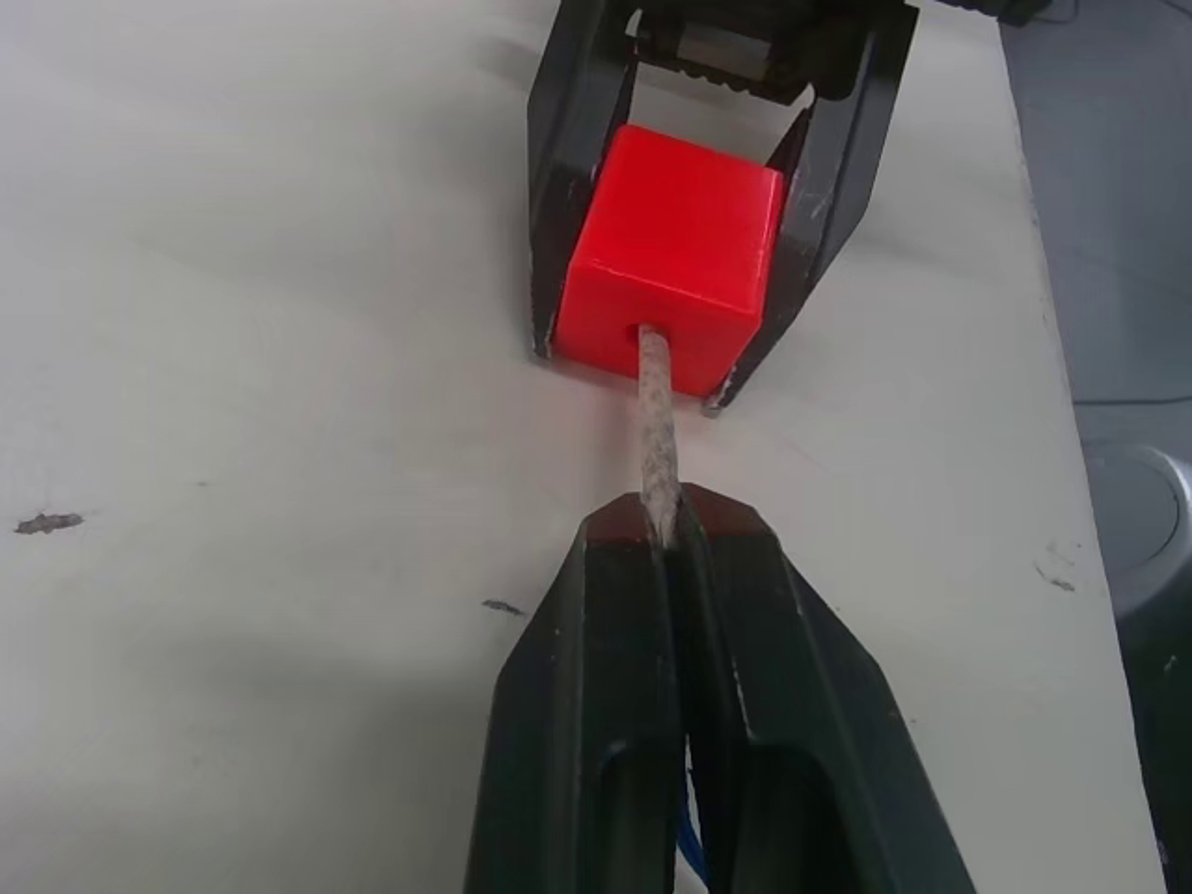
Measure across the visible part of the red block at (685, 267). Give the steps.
Actual size ≈ 2.9 cm
Edges: (581, 235), (764, 292)
Size in pixels = √((764 − 581)² + (292 − 235)²) = 192 px
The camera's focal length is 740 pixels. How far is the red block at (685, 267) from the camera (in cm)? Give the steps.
Depth = focal length × actual size / size in pixels = 740 × 2.9 / 192 = 11.2 cm
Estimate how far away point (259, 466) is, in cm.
11.3
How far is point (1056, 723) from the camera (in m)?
0.118
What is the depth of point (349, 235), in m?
0.137
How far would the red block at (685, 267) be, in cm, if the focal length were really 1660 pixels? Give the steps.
Depth = focal length × actual size / size in pixels = 1660 × 2.9 / 192 = 25.1 cm
